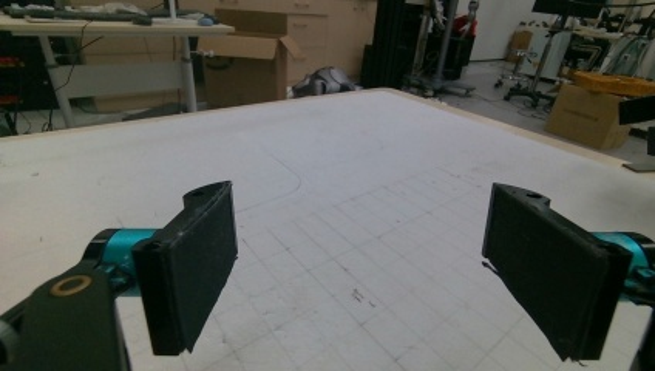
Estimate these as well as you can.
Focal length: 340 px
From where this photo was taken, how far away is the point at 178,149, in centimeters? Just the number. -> 33.9
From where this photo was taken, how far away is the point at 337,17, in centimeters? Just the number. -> 294.0
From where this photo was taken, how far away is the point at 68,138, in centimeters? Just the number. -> 34.5
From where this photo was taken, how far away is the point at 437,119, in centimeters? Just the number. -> 49.1
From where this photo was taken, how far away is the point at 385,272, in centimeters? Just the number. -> 20.7
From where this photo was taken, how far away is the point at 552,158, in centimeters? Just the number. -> 39.6
